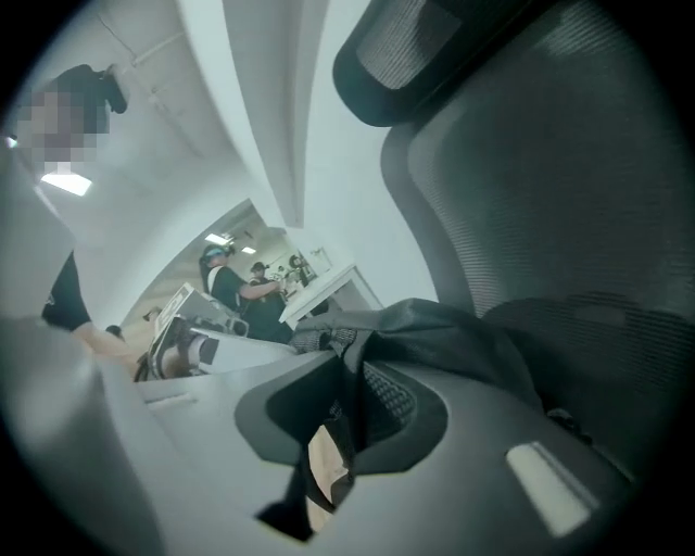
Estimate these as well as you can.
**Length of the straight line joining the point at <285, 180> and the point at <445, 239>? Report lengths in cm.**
Approx. 112.0 centimeters

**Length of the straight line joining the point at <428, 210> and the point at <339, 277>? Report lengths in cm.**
Approx. 85.0 centimeters

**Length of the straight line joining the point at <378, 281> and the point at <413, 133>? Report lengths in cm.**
Approx. 80.3 centimeters

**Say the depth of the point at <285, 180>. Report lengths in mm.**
Approx. 990 millimeters

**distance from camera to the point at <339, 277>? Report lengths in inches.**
Approx. 41.7 inches

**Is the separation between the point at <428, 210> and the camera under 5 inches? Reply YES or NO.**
NO

